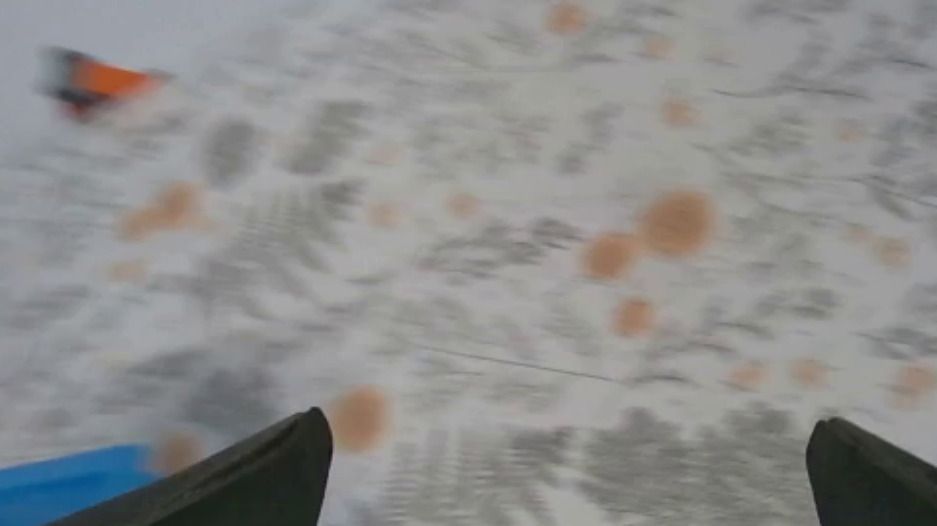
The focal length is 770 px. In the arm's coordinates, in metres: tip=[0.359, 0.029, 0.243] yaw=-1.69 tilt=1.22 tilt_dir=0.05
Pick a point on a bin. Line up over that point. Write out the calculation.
Bin: pixel (34, 493)
Where the gripper would land: (785, 520)
Error right in the image ≈ -0.357 m
Error up in the image ≈ 0.013 m
Image right, in the arm's axes = (cos(yaw), sin(yaw)) = (cos(-1.69), sin(-1.69)) = (-0.119, -0.993)
Image up, in the arm's axes = (-sin(yaw), cos(yaw)) = (0.993, -0.119)
Move = error right × image right + error up × image up = -0.357 × (-0.119, -0.993) + 0.013 × (0.993, -0.119) = (0.055, 0.353) m
Goal = tip + move = (0.359, 0.029) + (0.055, 0.353) = (0.414, 0.382) m
Distance to move = √(0.055² + 0.353²) = 0.357 m
Lined up to begin with (within 0.02 m)? 0.357 ≥ 0.02, so no
